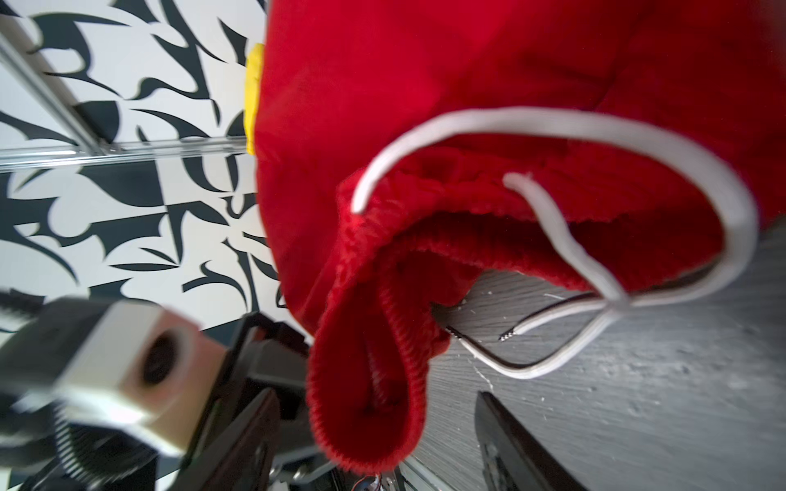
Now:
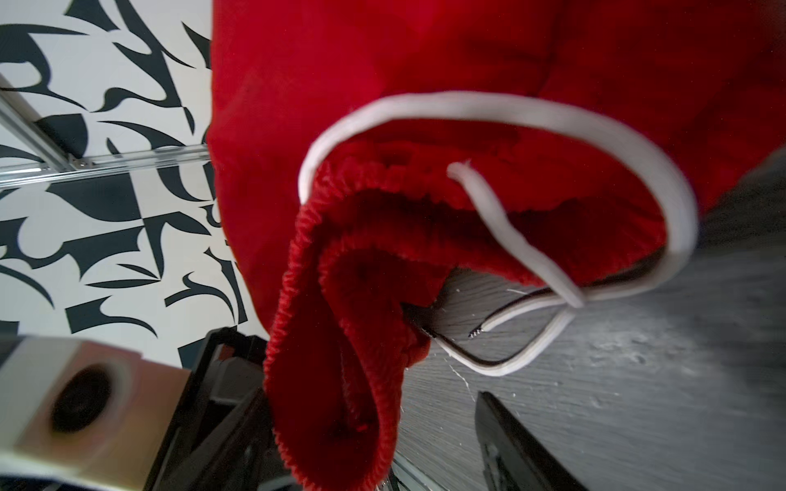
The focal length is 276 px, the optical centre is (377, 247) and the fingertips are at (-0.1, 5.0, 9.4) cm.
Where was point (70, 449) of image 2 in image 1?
[152, 398]
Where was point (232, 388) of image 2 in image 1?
[268, 366]
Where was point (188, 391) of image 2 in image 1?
[225, 368]
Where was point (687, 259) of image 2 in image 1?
[744, 269]
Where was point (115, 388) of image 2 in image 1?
[180, 354]
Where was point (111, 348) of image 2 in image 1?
[180, 319]
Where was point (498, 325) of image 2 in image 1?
[532, 329]
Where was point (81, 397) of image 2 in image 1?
[161, 361]
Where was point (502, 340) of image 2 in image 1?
[534, 344]
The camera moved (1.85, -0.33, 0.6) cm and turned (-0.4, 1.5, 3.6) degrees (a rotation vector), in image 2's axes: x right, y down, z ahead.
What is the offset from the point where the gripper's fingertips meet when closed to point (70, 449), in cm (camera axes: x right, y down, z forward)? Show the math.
In image 1: (152, 398)
Lens distortion: small
With the camera's turn undone = (152, 398) rotated by (0.4, -1.5, -3.6) degrees = (151, 413)
Disparity in x = 151 − 70 = 81 px
Pixels from centre = 151 − 377 = -226 px
Depth = (focal length × move right − pixels from centre × move ahead) ÷ disparity = (276 × 1.85 − (-226) × 0.6) ÷ 81 = (510.6 − (-135.6)) ÷ 81 = 646.2 ÷ 81 = 8.0 cm
Right of the camera ≈ -8.9 cm
Down from the camera ≈ 5.5 cm
Offset = (right, down, depth) − fingertips = (-8.9, 5.5, 8.0) − (-0.1, 5.0, 9.4) = (-8.8, 0.5, -1.4) cm
Would closing now pinch that exact spot? no
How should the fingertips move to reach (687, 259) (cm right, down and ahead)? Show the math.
In image 1: (744, 269)
Lens distortion: small
With the camera's turn undone = (744, 269) rotated by (0.4, -1.5, -3.6) degrees = (725, 244)
Disparity in x = 725 − 687 = 38 px
Pixels from centre = 725 − 377 = 348 px
Depth = (focal length × move right − pixels from centre × move ahead) ÷ disparity = (276 × 1.85 − 348 × 0.6) ÷ 38 = (510.6 − 208.8) ÷ 38 = 301.8 ÷ 38 = 7.9 cm
Right of the camera = (x − centre x) × depth ÷ focal length = (687 − 377) × 7.9 ÷ 276 = 8.9 cm
Down from the camera = (y − centre y) × depth ÷ focal length = (259 − 247) × 7.9 ÷ 276 = 0.3 cm
Offset = (right, down, depth) − fingertips = (8.9, 0.3, 7.9) − (-0.1, 5.0, 9.4) = (9.0, -4.7, -1.5) cm
Would closing now pinch that exact spot? no
